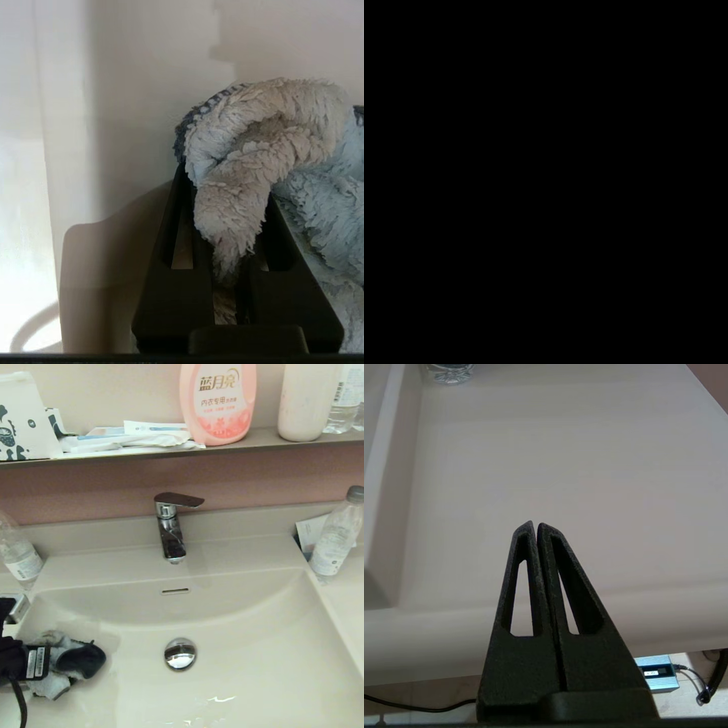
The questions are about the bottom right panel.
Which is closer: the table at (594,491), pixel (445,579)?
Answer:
Pixel (445,579), it seems.
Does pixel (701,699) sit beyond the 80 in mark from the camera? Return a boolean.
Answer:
False
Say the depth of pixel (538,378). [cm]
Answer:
About 42.9 cm.
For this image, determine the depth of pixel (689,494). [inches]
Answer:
The camera is 12.8 in from pixel (689,494).
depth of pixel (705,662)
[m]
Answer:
It's roughly 1.134 m from the lens.
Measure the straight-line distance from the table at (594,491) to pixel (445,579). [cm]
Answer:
I get 16.5 cm.
